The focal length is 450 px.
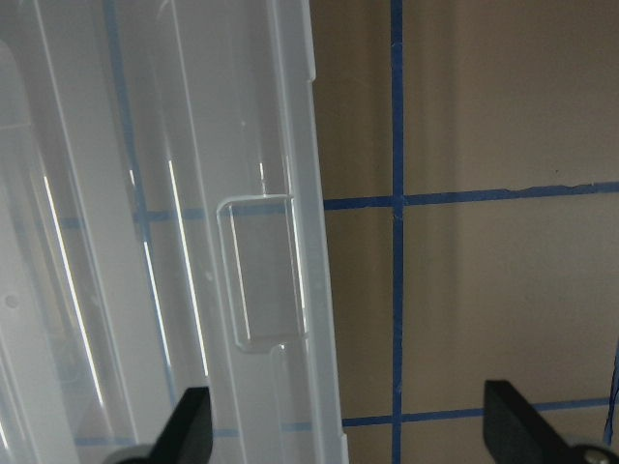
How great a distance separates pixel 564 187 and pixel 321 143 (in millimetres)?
233

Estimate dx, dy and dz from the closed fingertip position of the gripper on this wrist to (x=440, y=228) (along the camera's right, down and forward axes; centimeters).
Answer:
(10.9, -6.0, 26.7)

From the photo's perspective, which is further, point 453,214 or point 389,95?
point 453,214

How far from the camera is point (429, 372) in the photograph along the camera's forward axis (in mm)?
469

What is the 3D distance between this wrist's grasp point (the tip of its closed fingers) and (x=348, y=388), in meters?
0.331

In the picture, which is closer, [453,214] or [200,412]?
[200,412]

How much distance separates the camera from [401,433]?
48.9 cm

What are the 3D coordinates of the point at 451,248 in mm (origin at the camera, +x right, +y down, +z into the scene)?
(132, 19, 433)

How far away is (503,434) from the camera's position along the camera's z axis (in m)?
0.131

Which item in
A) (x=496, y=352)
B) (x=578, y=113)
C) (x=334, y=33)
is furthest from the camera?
(x=496, y=352)

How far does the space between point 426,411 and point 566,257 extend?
216 millimetres

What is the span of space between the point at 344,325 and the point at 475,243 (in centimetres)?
15.2

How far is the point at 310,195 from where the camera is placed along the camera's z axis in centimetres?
24.2

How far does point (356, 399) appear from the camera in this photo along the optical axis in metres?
0.475

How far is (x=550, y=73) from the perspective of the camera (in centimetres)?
39.3

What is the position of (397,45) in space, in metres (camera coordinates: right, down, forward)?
(0.070, -0.157, 0.382)

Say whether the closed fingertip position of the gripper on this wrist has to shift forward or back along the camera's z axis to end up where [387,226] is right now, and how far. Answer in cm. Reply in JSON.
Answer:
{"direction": "forward", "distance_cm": 26.5}

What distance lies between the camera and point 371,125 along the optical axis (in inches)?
15.70

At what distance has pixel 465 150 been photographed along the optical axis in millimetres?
408

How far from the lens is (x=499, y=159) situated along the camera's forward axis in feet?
1.350

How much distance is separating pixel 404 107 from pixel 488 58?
3.26 inches

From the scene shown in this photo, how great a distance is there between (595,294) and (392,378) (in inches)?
8.81

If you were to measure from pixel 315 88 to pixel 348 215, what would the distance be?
11.8 cm

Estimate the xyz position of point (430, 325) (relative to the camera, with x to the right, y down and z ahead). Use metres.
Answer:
(0.117, 0.098, 0.455)

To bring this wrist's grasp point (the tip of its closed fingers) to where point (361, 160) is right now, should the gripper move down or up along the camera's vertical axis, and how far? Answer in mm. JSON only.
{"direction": "up", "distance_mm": 122}

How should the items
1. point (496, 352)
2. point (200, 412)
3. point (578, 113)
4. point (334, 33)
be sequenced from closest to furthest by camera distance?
point (200, 412) → point (334, 33) → point (578, 113) → point (496, 352)
